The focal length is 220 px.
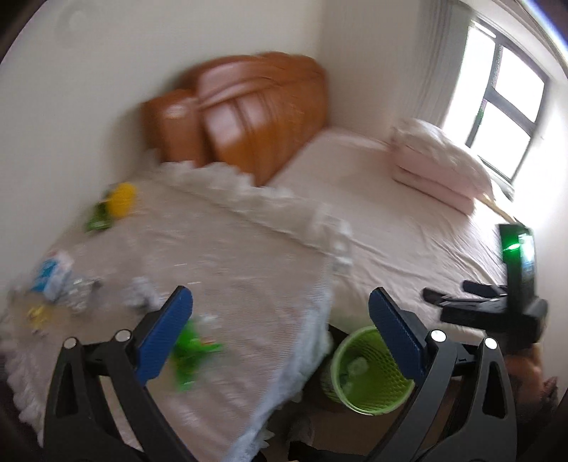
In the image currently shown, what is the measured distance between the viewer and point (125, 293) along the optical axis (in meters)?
0.27

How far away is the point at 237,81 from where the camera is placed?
0.62m

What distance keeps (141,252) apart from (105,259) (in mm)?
84

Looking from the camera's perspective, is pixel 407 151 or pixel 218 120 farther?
pixel 407 151

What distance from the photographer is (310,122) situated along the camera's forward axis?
1.20m

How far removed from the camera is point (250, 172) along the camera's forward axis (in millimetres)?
806

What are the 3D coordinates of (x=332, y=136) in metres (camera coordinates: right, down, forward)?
(0.375, -0.684, 1.425)

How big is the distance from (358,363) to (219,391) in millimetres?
648

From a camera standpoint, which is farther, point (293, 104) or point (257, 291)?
point (293, 104)

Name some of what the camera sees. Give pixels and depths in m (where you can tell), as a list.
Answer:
- crumpled white paper [142,297]: 0.222 m
- blue-white packet [53,275]
- green wrapper [192,352]: 0.198 m
- yellow-capped green bottle [114,206]: 0.361 m
- lace-covered table [220,270]

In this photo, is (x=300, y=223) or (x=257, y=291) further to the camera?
(x=300, y=223)

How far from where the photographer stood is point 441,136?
94.8cm

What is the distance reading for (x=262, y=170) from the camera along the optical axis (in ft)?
2.90

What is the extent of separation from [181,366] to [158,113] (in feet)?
1.74

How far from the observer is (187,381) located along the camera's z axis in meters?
0.19

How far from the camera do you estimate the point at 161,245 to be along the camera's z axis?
1.107 ft

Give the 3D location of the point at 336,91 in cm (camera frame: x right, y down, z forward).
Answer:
(44.6, -110.6, 141.8)

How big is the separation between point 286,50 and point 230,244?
115.2 centimetres
